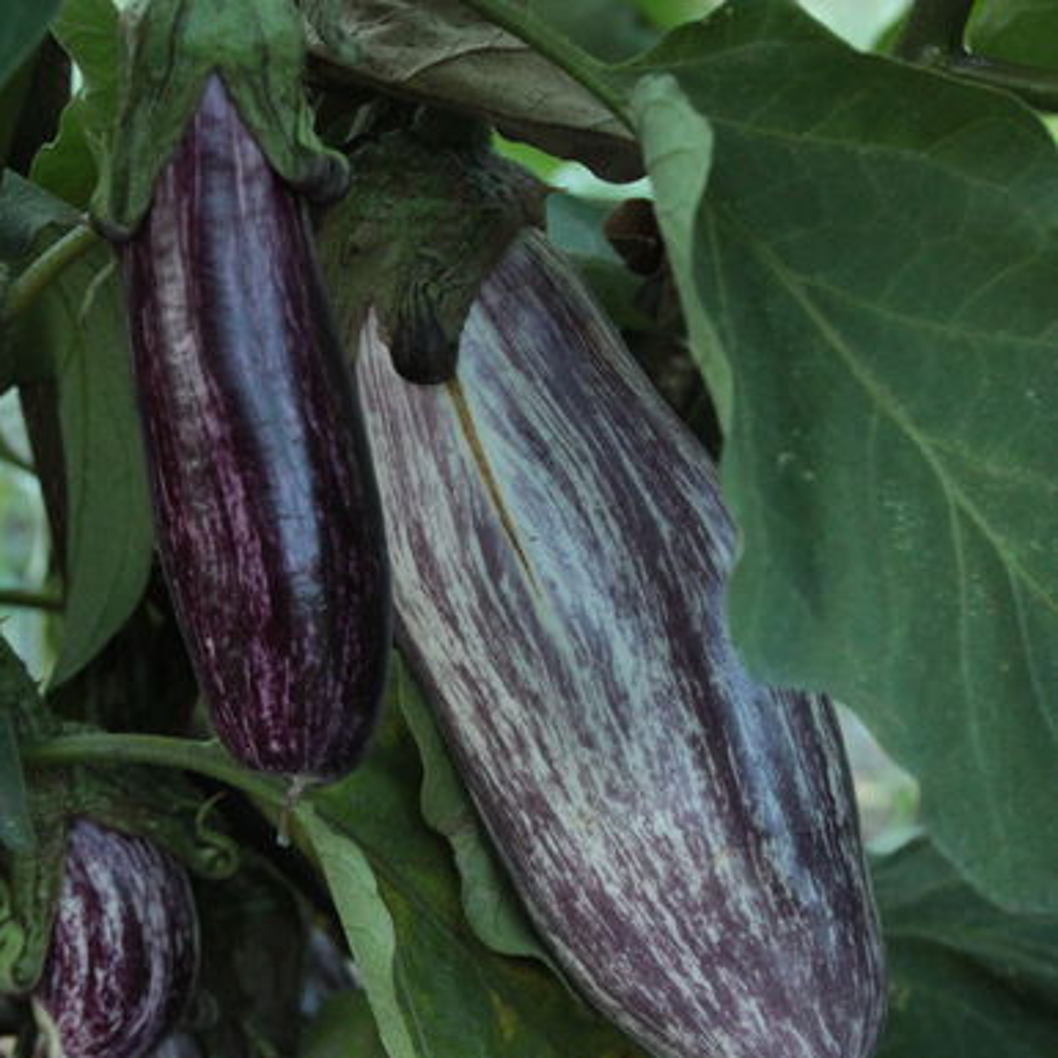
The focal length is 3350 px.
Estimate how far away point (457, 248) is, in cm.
68.9
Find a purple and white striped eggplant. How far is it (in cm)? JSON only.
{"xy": [622, 702], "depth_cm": 67.3}
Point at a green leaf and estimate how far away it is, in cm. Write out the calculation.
Pixel: (97, 457)
Edge pixels: (86, 259), (103, 644)
Span in pixels = √((103 − 86)² + (644 − 259)²) = 385 px
True span ≈ 9.4 cm
Depth = focal length × true span / span in pixels = 3350 × 9.4 / 385 = 81.8 cm
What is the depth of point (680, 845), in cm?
67.1
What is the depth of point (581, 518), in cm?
67.9
